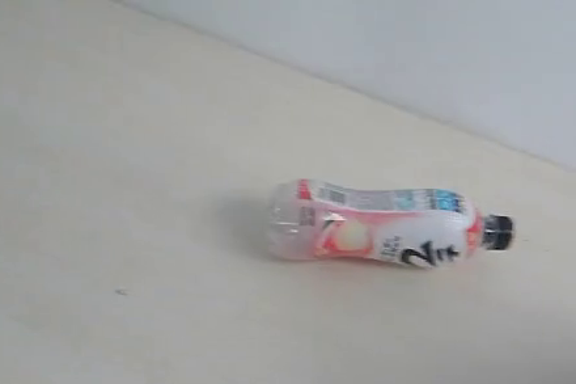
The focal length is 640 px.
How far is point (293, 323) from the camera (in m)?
0.504
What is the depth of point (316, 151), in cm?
65.5
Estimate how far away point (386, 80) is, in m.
0.718
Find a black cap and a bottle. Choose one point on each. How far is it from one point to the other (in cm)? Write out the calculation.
Black cap: at (500, 236), depth ≈ 55.6 cm
Bottle: at (410, 228), depth ≈ 52.1 cm
Gap in the image plane ≈ 8.0 cm
Depth gap = 55.6 - 52.1 = 3.5 cm
Total distance = sqrt(gap in the image plane^2 + depth gap^2) = sqrt(8.0^2 + 3.5^2) = 8.7 cm
